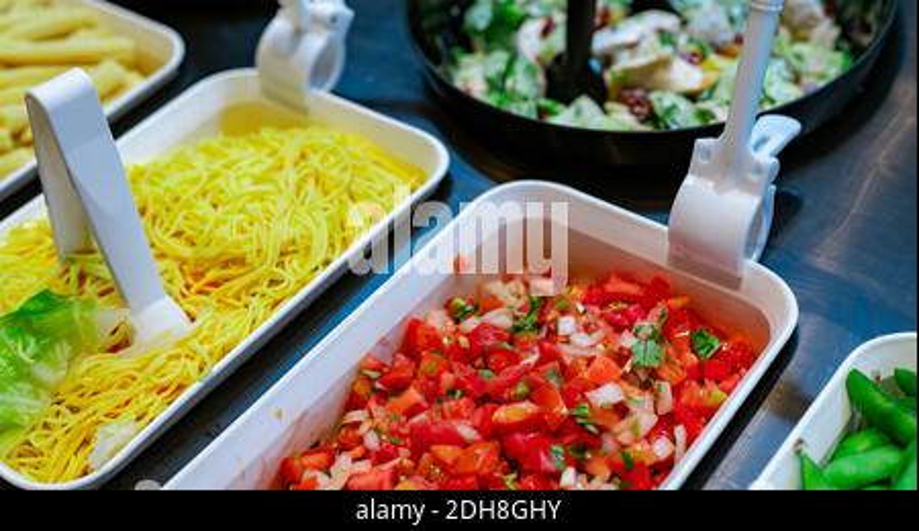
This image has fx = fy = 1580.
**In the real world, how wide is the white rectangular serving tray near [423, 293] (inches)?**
6.3in, roughly.

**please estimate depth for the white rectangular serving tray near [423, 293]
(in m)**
About 0.782m from the camera.

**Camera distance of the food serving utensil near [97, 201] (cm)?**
About 70.8cm from the camera.

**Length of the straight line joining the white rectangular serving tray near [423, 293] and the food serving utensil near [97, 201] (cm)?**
The distance is about 16.8cm.

